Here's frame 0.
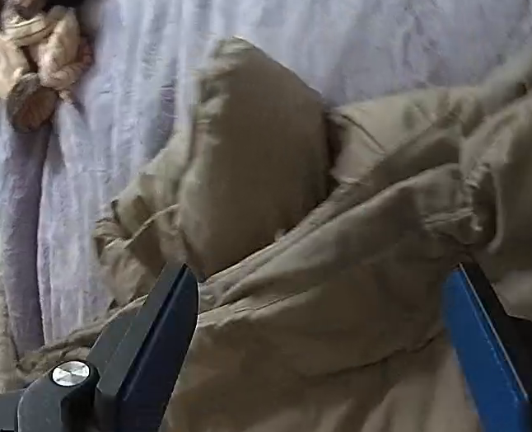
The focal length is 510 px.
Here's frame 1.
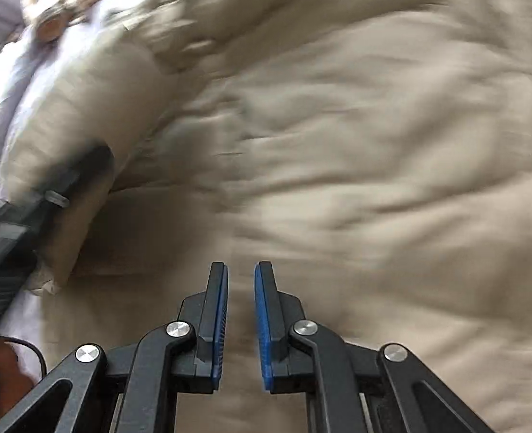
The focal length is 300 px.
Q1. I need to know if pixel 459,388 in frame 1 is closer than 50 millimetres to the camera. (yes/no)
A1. No.

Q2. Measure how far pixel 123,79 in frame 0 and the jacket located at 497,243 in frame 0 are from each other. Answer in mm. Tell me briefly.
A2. Just about 426 millimetres.

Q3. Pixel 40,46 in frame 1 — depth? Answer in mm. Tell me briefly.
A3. Maybe 510 millimetres.

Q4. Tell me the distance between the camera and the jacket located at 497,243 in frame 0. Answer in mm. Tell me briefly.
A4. It's about 144 millimetres away.

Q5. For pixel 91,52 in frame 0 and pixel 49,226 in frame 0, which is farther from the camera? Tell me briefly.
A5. That's pixel 49,226 in frame 0.

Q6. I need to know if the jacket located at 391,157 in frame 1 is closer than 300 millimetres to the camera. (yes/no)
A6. Yes.

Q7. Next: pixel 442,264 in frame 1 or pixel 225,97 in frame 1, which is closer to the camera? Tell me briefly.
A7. Pixel 442,264 in frame 1 is closer.

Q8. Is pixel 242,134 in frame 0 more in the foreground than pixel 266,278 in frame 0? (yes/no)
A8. No.

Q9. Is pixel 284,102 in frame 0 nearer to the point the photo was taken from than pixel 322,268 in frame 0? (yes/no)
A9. No.

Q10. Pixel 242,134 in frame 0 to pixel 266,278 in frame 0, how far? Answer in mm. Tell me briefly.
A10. Roughly 67 millimetres in a straight line.

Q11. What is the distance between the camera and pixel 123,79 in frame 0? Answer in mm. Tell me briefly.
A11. It's about 483 millimetres away.

